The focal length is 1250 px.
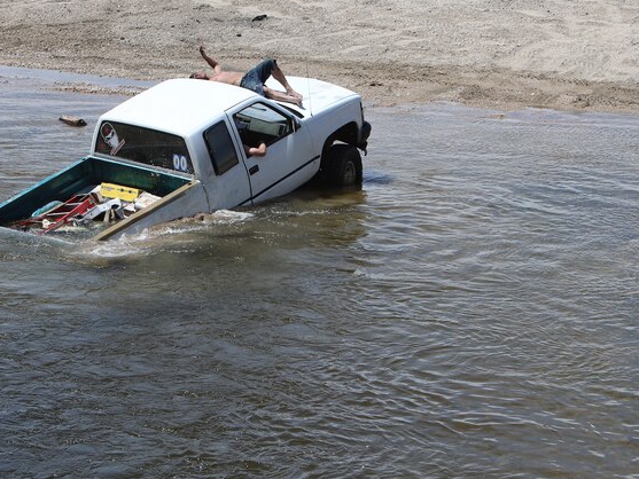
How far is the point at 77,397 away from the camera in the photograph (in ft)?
31.0

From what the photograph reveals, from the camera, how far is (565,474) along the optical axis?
8.67 m

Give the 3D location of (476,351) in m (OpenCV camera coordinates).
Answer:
(1.30, 0.93, 10.54)

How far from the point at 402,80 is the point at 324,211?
6.22 meters

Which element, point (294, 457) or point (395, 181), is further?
point (395, 181)

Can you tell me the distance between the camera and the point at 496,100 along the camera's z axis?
18.6 m

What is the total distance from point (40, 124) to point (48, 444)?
8.50 m

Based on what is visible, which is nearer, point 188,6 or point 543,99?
point 543,99

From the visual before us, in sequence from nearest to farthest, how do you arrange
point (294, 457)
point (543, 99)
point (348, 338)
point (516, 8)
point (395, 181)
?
point (294, 457) < point (348, 338) < point (395, 181) < point (543, 99) < point (516, 8)

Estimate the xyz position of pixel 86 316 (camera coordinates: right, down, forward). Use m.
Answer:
(-2.03, 0.68, 10.80)

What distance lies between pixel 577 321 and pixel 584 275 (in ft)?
3.68

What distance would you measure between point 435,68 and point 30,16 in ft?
25.7

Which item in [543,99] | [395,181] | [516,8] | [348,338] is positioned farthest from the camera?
[516,8]

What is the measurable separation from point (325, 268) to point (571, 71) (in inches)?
348

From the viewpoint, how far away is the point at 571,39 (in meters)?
20.7

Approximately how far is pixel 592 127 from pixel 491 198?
12.4 feet

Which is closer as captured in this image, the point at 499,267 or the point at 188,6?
the point at 499,267

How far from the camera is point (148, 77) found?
19642 mm

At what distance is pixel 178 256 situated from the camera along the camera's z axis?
12.1 meters

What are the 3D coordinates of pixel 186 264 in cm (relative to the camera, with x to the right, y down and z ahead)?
(-128, 24, 1199)

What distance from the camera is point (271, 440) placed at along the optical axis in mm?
8973

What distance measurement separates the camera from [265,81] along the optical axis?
1405cm

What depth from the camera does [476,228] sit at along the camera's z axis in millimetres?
13355
